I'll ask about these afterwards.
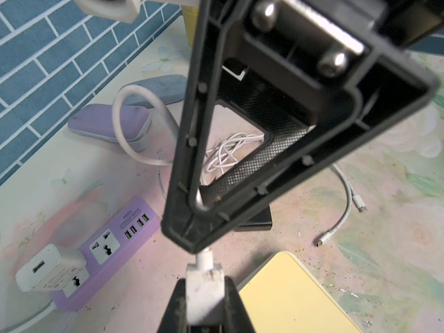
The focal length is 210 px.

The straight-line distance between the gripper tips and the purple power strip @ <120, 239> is 24cm.
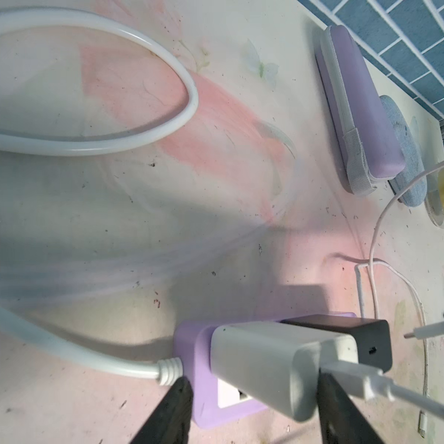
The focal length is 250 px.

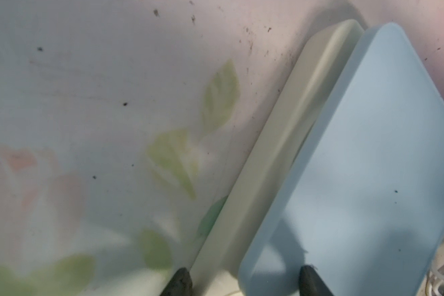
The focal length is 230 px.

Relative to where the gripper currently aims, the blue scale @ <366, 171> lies 6cm right and 3cm up.
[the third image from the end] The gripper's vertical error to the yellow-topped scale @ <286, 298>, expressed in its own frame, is 15cm down.
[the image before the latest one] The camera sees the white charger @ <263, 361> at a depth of 10cm.
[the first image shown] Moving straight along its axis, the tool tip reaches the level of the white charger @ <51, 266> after 10cm.
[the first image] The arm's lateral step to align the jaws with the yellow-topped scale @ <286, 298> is 9cm right.
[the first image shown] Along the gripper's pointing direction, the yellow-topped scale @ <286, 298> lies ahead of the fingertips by 8cm.
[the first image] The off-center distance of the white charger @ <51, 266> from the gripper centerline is 17cm left.
